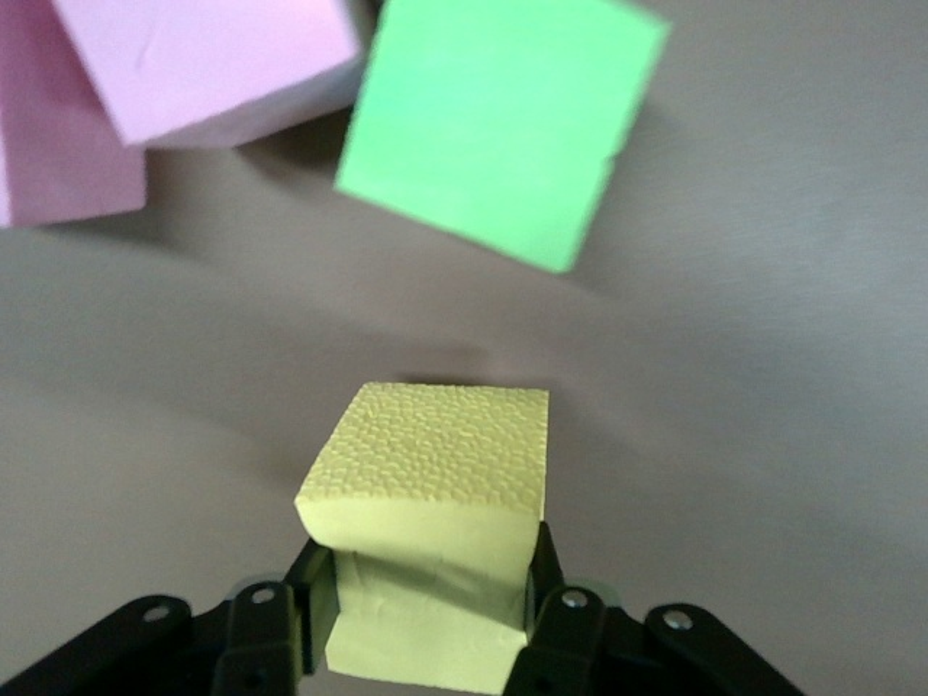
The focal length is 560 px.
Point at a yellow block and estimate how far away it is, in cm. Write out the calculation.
Location: (424, 489)
Endpoints: (307, 529), (533, 543)
Apparent size = √((533 - 307)² + (543 - 529)²) = 226 px
Physical size ≈ 5.5 cm
Distance = focal length · physical size / apparent size = 560 · 5.5 / 226 = 13.6 cm
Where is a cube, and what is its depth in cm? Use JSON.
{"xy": [65, 166], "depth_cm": 15.4}
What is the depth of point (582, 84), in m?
0.124
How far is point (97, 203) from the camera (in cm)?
17.1
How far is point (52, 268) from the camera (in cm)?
20.4
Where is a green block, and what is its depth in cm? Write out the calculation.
Location: (498, 108)
Endpoints: (371, 54), (620, 150)
Apparent size = √((620 - 371)² + (150 - 54)²) = 267 px
Physical size ≈ 6.0 cm
Distance = focal length · physical size / apparent size = 560 · 6.0 / 267 = 12.6 cm
